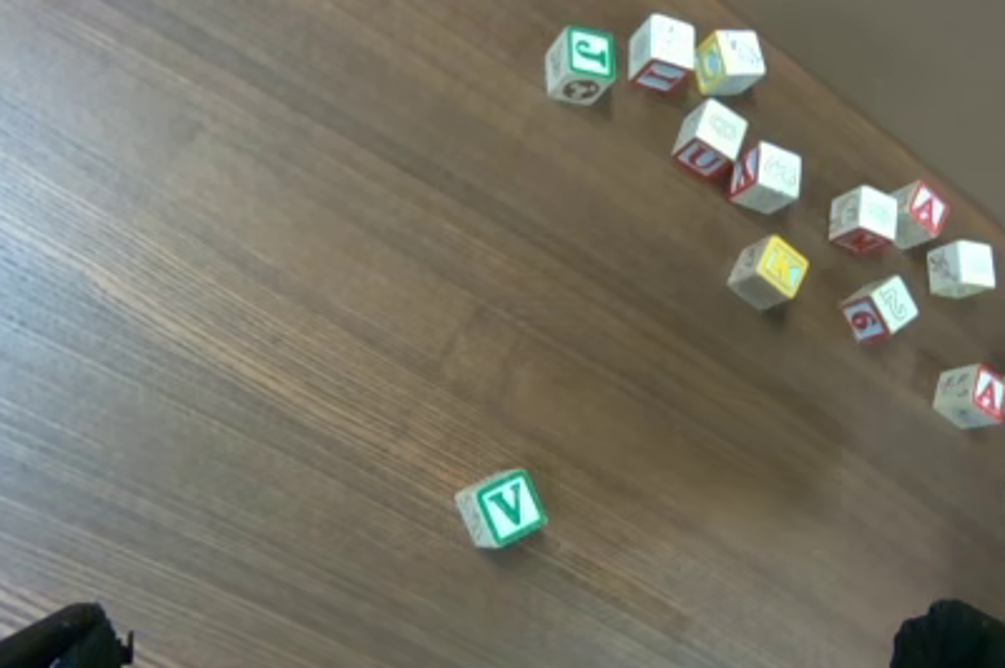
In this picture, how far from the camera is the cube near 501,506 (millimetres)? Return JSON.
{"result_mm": 393}
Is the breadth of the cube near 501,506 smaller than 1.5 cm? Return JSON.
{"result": false}
